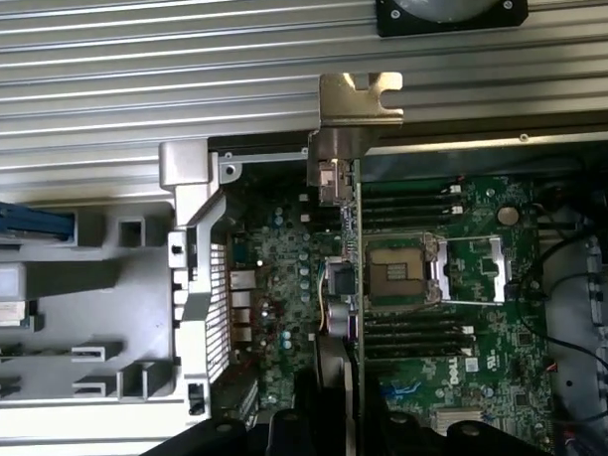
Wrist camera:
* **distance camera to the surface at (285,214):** 40.1cm.
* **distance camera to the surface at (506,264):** 33.3cm.
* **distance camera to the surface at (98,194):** 43.4cm.
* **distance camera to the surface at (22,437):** 42.0cm.
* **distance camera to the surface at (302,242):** 39.8cm.
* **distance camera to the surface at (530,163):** 33.0cm.
